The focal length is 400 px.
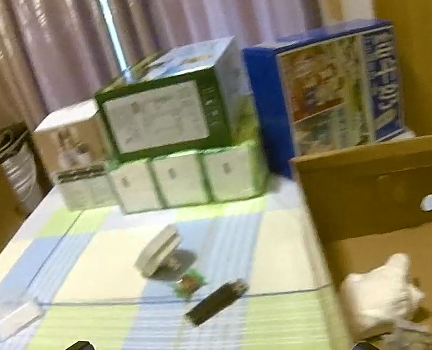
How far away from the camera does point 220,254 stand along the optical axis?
21.50 inches

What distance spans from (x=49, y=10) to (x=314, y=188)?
5.015 ft

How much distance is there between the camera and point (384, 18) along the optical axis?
0.694 m

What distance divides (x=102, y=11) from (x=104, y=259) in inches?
48.77

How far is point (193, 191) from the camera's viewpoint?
663 millimetres

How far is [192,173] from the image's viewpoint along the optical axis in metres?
0.646

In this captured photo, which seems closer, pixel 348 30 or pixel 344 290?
pixel 344 290

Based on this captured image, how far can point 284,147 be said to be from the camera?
64.4 cm

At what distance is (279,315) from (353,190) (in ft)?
0.576

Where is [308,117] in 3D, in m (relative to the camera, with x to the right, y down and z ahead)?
(0.144, -0.094, 0.620)

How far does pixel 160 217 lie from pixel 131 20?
112.3cm

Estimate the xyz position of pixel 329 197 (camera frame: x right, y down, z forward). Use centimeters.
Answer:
(13.7, 2.6, 47.6)

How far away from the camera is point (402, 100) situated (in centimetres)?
76.3

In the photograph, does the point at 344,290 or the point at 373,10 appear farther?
the point at 373,10

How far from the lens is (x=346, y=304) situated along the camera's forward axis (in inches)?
14.83

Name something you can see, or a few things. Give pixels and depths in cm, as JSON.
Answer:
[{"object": "black stick", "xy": [216, 303], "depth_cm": 45.5}, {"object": "white adapter", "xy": [160, 252], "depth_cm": 50.5}, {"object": "small green packet", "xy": [191, 282], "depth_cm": 48.7}]

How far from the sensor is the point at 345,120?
658 millimetres

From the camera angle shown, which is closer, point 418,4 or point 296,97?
point 296,97
